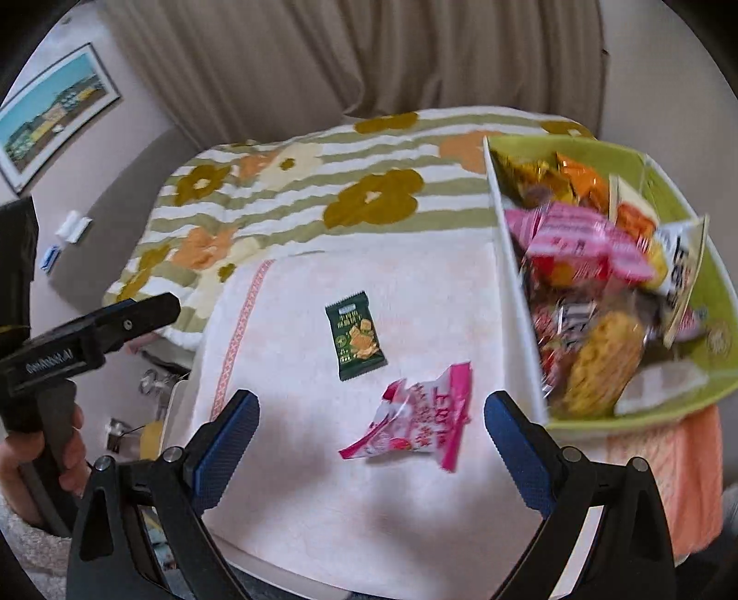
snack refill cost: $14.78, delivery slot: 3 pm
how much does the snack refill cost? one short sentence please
the snack refill costs $14.78.
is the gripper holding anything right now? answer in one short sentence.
no, its jaws are open and empty.
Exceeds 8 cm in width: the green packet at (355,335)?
No.
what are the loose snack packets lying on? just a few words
a white cloth with a patterned stripe
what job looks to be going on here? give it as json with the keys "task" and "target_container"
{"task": "putting packaged snacks into a container", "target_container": "green and white bin"}
